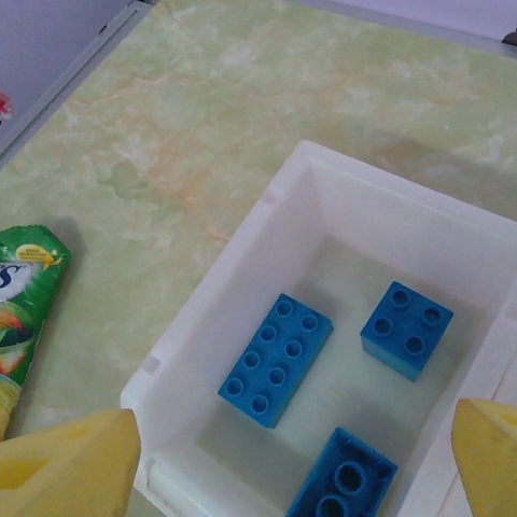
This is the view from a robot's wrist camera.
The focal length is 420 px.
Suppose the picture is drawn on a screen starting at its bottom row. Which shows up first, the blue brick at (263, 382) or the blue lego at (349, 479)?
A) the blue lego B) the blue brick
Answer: A)
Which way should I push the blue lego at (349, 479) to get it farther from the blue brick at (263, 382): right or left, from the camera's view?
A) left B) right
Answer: B)
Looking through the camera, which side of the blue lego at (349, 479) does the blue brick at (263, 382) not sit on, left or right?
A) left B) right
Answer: B)
